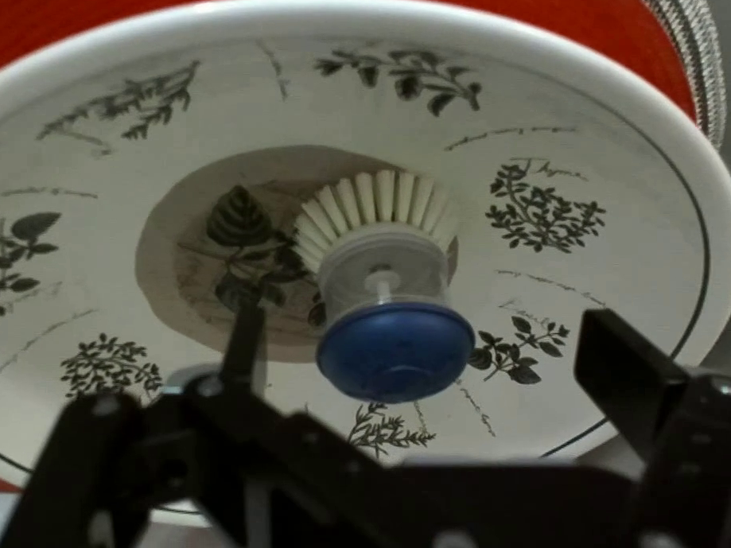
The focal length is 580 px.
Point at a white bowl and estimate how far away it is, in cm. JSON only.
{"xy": [17, 179], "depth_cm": 20.1}
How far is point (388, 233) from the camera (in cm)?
22.1
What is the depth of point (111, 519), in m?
0.089
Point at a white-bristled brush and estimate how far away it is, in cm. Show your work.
Location: (371, 199)
Opposite edges: (295, 230), (453, 203)
Size in pixels = sqrt((453 - 295)^2 + (230 - 203)^2) = 160 px
Physical size ≈ 6.6 cm
Distance = focal length * physical size / size in pixels = 580 * 6.6 / 160 = 23.9 cm
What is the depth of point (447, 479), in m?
0.092
